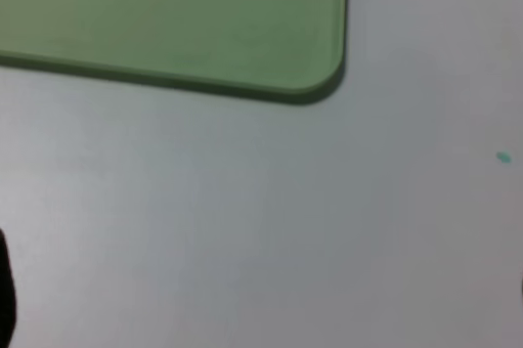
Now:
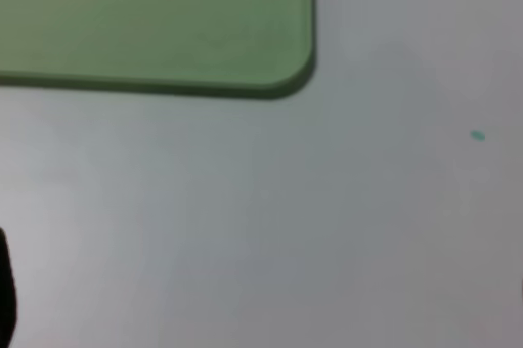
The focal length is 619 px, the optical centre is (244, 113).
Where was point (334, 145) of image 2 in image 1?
[358, 155]
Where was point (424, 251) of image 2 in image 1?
[443, 269]
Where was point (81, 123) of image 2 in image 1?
[106, 112]
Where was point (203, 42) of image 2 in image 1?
[233, 41]
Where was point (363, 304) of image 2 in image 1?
[378, 318]
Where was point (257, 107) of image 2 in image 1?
[283, 111]
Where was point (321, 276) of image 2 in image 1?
[337, 287]
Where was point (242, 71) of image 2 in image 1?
[270, 73]
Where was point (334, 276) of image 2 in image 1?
[350, 288]
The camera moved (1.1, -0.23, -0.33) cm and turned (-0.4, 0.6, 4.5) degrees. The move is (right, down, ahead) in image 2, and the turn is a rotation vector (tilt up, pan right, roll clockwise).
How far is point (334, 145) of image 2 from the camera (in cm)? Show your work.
Same point in image 1: (358, 155)
Lens distortion: small
Corrected for the turn = (358, 155) rotated by (0.4, -0.6, -4.5) degrees = (354, 142)
Disparity in x = 354 − 334 = 20 px
Pixels from centre = 354 − 244 = 110 px
Depth = (focal length × move right − pixels from centre × move ahead) ÷ disparity = (619 × 1.1 − 110 × (-0.33)) ÷ 20 = (680.9 − (-36.3)) ÷ 20 = 717.2 ÷ 20 = 35.9 cm
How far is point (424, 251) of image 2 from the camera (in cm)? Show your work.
Same point in image 1: (443, 269)
Lens distortion: small
Corrected for the turn = (443, 269) rotated by (0.4, -0.6, -4.5) degrees = (447, 248)
Disparity in x = 447 − 424 = 23 px
Pixels from centre = 447 − 244 = 203 px
Depth = (focal length × move right − pixels from centre × move ahead) ÷ disparity = (619 × 1.1 − 203 × (-0.33)) ÷ 23 = (680.9 − (-66.99)) ÷ 23 = 747.89 ÷ 23 = 32.5 cm
